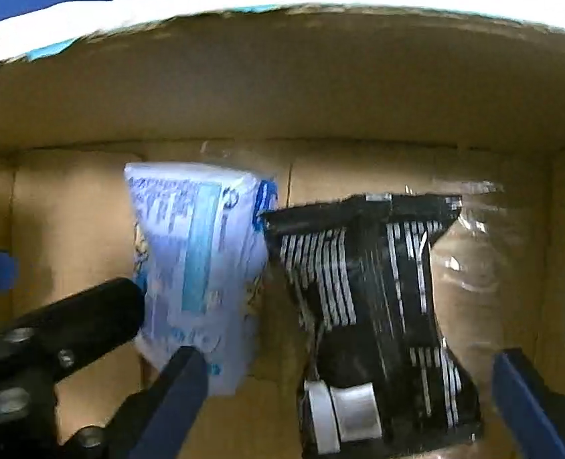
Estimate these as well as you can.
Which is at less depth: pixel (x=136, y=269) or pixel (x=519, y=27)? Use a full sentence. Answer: Of the two, pixel (x=136, y=269) and pixel (x=519, y=27), the one nearest the camera is pixel (x=519, y=27).
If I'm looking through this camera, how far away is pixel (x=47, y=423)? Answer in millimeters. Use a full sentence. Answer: Looking through the camera, pixel (x=47, y=423) is about 67 mm away.
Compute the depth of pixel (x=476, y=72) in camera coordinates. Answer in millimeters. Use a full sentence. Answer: As far as I can tell, pixel (x=476, y=72) is 92 mm from the camera.
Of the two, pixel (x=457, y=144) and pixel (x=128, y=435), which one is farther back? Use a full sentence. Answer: Comparing how far pixel (x=457, y=144) and pixel (x=128, y=435) are from the camera, the farther is pixel (x=457, y=144).
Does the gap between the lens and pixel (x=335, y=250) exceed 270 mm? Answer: Nope
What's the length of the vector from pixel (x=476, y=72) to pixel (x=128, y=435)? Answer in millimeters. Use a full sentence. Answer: As the crow flies, pixel (x=476, y=72) to pixel (x=128, y=435) is 119 mm.
